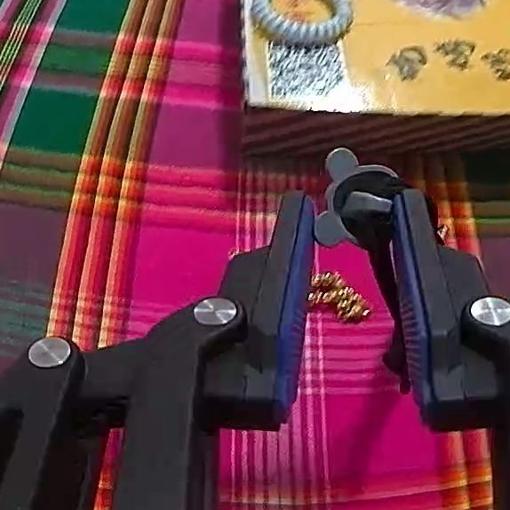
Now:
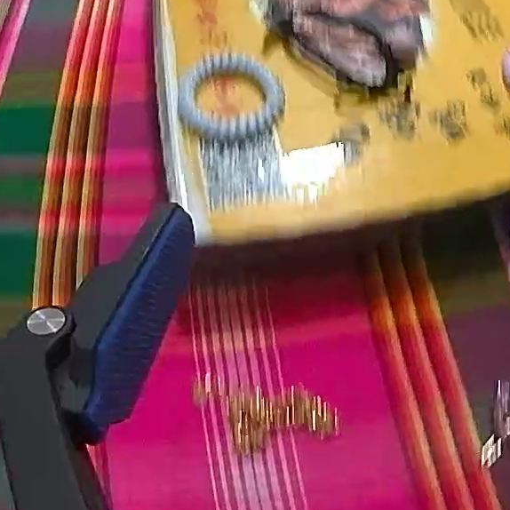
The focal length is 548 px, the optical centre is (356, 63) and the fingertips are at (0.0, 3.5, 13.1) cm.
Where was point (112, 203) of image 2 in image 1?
[176, 80]
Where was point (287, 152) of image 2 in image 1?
[349, 61]
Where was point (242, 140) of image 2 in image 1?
[308, 45]
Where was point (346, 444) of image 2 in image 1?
[369, 329]
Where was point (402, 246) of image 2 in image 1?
[446, 160]
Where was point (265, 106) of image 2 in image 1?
[333, 20]
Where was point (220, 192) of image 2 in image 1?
[283, 83]
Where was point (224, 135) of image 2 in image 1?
[292, 38]
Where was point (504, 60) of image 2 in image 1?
out of view
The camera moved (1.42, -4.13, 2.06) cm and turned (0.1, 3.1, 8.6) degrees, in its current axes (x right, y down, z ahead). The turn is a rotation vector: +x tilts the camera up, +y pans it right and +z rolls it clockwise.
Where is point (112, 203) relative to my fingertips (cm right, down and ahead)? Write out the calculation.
Same point in image 1: (176, 80)
Lens distortion: too large to triangulate
Depth ~ 22.5 cm
Right of the camera ~ -11.1 cm
Down from the camera ~ 6.4 cm
Offset = (right, down, depth) - fingertips = (-11.1, 6.4, 22.5) - (0.0, 3.5, 13.1) = (-11.1, 2.9, 9.4) cm
Is that point where the fingertips would close? no
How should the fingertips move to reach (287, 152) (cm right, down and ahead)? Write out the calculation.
Same point in image 1: (349, 61)
Lens distortion: small
With the camera's turn undone = (349, 61) rotated by (-0.1, -3.1, -8.6) degrees = (319, 65)
Parallax in y = 65 - 152 = -87 px
Pixels from centre = 65 - 63 = 2 px
Depth = (focal length * move down - pixels from centre * move ahead) / parallax = (548 * (-4.13) - 2 * 2.06) / (-87) = (-2263.24 - 4.12) / (-87) = -2267.36 / (-87) = 26.1 cm
Right of the camera = (x - centre x) * depth / focal length = (287 - 356) * 26.1 / 548 = -3.3 cm
Down from the camera = (y - centre y) * depth / focal length = (152 - 63) * 26.1 / 548 = 4.2 cm
Offset = (right, down, depth) - fingertips = (-3.3, 4.2, 26.1) - (0.0, 3.5, 13.1) = (-3.3, 0.7, 13.0) cm
Is that point where the fingertips would close? no
